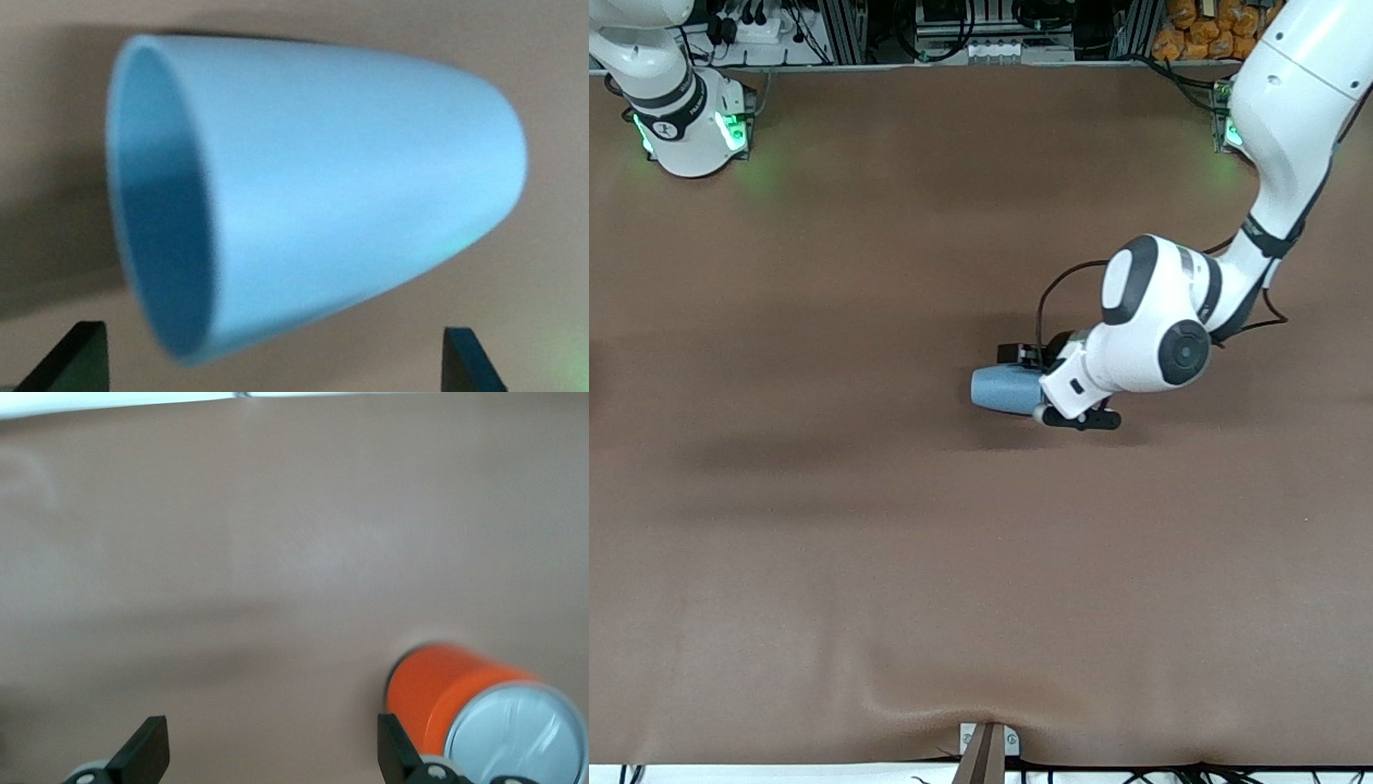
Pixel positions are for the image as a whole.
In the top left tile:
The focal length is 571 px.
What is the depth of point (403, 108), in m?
0.13
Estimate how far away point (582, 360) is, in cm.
36.3
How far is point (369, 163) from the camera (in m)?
0.12
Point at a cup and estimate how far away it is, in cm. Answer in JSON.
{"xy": [322, 188], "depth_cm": 11.0}
